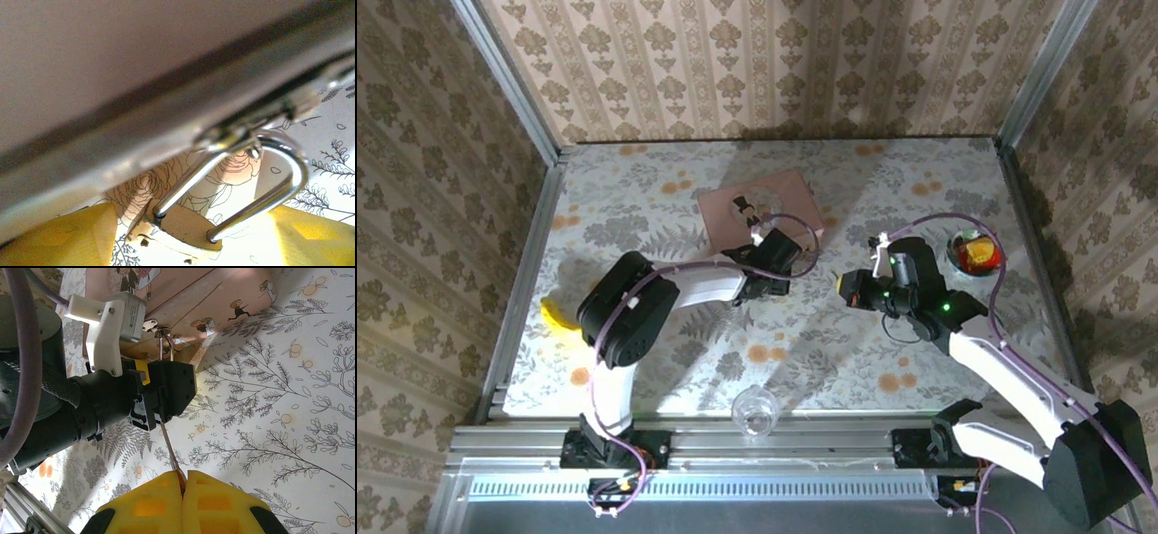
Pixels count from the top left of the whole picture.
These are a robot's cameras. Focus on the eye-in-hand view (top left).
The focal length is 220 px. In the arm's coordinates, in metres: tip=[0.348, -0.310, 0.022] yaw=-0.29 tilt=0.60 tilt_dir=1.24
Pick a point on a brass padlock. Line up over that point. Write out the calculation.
Brass padlock: at (177, 232)
Spot straight below the gripper: (183, 212)
Error right in the image ≈ -0.003 m
Error up in the image ≈ -0.007 m
Image right, in the arm's axes = (cos(yaw), sin(yaw)) = (cos(-0.29), sin(-0.29)) = (0.958, -0.286)
Image up, in the arm's axes = (-sin(yaw), cos(yaw)) = (0.286, 0.958)
Move = error right × image right + error up × image up = -0.003 × (0.958, -0.286) + (-0.007) × (0.286, 0.958) = (-0.005, -0.006) m
Target = tip + move = (0.348, -0.310) + (-0.005, -0.006) = (0.343, -0.316) m
Distance to move = √((-0.005)² + (-0.006)²) = 0.008 m
Lined up already (within 0.02 m)? 0.008 < 0.02, so yes
